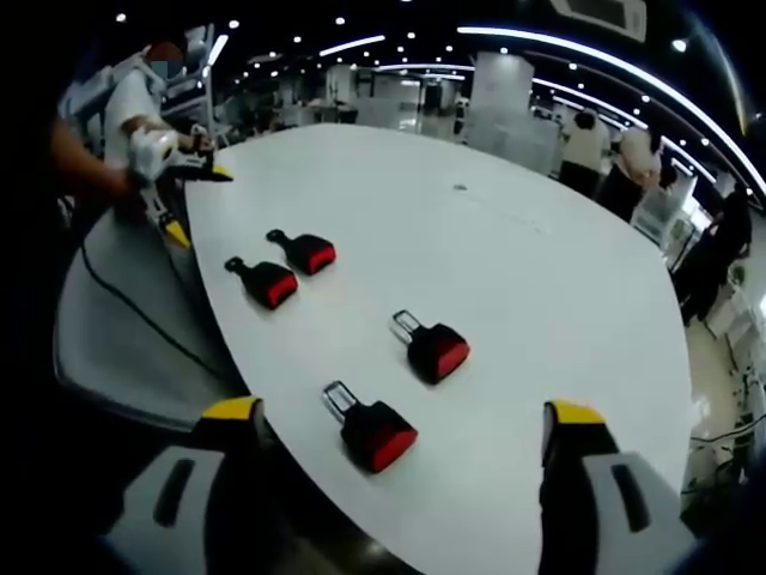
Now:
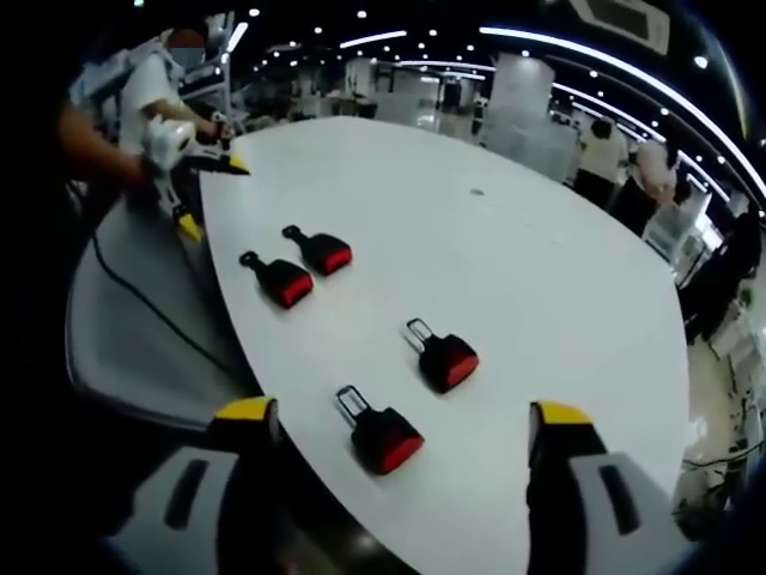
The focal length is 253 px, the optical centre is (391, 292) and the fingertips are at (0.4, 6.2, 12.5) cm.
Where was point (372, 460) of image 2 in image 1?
[364, 457]
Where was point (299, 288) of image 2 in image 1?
[284, 288]
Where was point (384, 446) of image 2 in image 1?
[375, 442]
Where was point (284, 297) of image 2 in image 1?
[269, 298]
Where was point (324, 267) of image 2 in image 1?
[309, 267]
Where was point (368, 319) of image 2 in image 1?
[353, 314]
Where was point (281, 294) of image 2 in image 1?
[266, 295]
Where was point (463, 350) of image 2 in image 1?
[453, 339]
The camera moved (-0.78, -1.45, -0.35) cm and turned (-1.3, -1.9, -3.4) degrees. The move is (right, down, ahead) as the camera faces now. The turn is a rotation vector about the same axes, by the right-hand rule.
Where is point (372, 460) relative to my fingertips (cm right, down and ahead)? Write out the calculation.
In image 1: (364, 457)
Lens distortion: too large to triangulate
Depth by eye ~ 17.3 cm
Right of the camera ~ -1.5 cm
Down from the camera ~ 13.6 cm
From the fingertips = (right, down, depth) - fingertips = (-1.5, 13.6, 17.3) - (0.4, 6.2, 12.5) = (-1.9, 7.4, 4.8) cm
Would closing now pinch that exact spot? no
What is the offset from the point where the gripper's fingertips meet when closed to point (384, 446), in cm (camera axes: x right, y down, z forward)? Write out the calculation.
In image 1: (375, 442)
Lens distortion: too large to triangulate
Depth by eye ~ 17.7 cm
Right of the camera ~ -0.6 cm
Down from the camera ~ 12.4 cm
From the fingertips = (right, down, depth) - fingertips = (-0.6, 12.4, 17.7) - (0.4, 6.2, 12.5) = (-1.0, 6.2, 5.2) cm
Would closing now pinch that exact spot? no
